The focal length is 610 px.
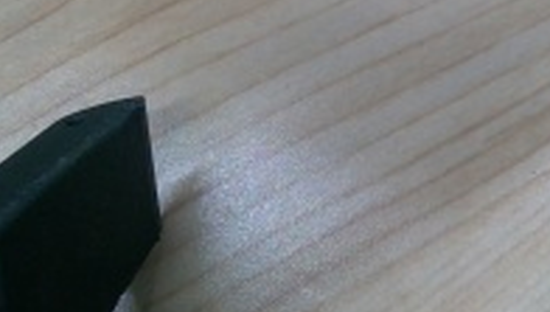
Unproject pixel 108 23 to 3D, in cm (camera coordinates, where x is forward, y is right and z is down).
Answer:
(12.1, -3.2, -2.6)

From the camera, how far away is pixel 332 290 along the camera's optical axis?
0.318 feet

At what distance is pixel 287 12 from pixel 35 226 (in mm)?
66

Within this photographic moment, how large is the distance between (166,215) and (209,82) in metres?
0.025

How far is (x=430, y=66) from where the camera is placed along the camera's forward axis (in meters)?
0.109

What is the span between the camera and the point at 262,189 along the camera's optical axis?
104 mm

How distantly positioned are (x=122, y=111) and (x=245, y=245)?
0.031 m

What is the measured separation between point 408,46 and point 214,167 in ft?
0.135

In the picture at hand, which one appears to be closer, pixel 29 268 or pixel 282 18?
pixel 29 268

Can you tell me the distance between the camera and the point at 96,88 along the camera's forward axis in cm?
11.6

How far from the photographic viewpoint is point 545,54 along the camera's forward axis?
0.348ft

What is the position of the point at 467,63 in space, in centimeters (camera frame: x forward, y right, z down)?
(10.8, 3.5, -1.7)

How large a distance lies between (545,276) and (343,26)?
0.186ft

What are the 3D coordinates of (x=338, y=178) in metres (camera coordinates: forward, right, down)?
(0.103, 0.011, 0.004)

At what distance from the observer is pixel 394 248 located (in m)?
0.098

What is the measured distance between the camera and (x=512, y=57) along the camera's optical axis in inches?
4.21

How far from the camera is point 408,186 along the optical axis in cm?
10.1

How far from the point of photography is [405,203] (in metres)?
0.100

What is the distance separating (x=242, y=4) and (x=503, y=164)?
5.8cm

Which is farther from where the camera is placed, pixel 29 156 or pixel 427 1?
pixel 427 1

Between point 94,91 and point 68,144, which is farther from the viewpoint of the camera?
point 94,91
